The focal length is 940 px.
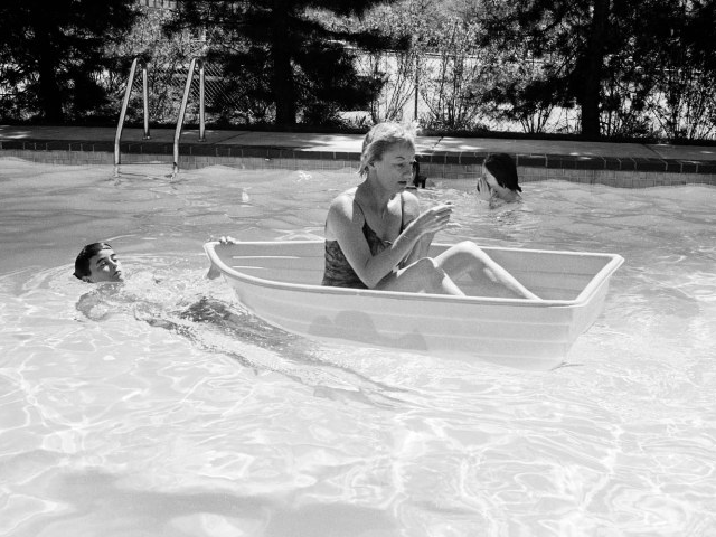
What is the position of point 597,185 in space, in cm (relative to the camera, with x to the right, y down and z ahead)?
(249, -86, 974)

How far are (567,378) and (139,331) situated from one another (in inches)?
89.1

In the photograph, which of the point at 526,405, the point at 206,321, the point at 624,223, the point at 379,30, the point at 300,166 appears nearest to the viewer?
the point at 526,405

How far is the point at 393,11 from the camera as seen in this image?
14.0 m

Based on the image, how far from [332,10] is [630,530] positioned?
1041 centimetres

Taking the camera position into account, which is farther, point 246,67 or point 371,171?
point 246,67

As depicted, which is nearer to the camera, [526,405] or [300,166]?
[526,405]

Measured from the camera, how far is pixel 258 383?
4364mm

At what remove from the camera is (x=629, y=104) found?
12.3 meters

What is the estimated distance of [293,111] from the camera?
13.0 meters

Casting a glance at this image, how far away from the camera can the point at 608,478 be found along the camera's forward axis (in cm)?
352

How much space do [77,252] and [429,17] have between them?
789 centimetres

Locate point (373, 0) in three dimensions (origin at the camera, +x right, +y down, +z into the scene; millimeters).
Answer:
(198, -3520, 12314)

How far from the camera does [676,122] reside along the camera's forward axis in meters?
12.2

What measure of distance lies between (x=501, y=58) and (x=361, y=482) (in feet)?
32.3

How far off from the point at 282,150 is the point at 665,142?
4900 millimetres

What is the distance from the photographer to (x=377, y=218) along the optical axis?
14.2 ft

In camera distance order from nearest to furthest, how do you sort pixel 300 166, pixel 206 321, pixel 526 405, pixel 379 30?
pixel 526 405
pixel 206 321
pixel 300 166
pixel 379 30

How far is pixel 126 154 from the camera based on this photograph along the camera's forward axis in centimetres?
1067

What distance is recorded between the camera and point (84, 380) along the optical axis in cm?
439

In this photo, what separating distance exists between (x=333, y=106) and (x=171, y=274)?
7054 millimetres

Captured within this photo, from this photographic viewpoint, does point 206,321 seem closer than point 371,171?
No

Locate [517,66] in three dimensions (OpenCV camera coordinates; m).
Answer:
(2.12, -2.69, 12.49)
